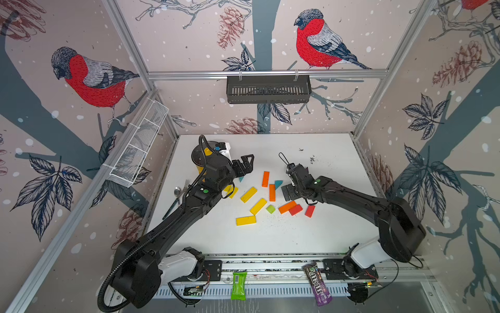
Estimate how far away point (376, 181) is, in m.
1.06
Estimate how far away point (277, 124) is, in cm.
122.5
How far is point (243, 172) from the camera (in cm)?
69.0
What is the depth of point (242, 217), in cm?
89.1
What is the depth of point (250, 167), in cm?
69.5
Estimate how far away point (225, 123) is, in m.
1.21
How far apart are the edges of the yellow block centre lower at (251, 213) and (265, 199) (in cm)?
9.6
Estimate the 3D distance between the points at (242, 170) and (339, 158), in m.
0.68
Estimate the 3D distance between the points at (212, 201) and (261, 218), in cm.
39.2
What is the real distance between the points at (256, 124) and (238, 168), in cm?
58.5
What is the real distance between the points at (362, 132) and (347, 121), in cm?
12.0
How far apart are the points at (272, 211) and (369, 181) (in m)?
0.55
